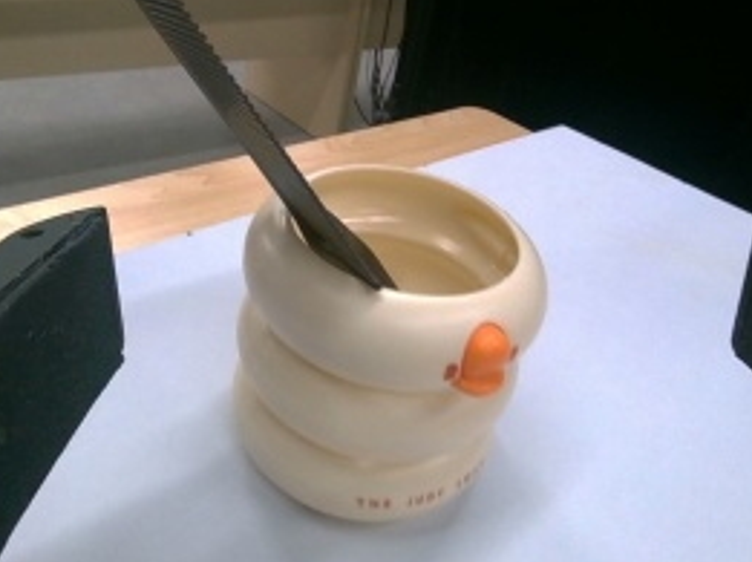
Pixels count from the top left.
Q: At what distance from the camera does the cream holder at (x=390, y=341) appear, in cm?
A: 17.6 centimetres.
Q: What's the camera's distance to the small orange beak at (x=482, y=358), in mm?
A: 177 millimetres.
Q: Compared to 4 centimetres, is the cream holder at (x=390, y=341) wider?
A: Yes.
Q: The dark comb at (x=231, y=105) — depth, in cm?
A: 15.1 centimetres.
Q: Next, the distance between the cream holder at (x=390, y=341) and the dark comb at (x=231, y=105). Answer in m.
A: 0.077 metres.
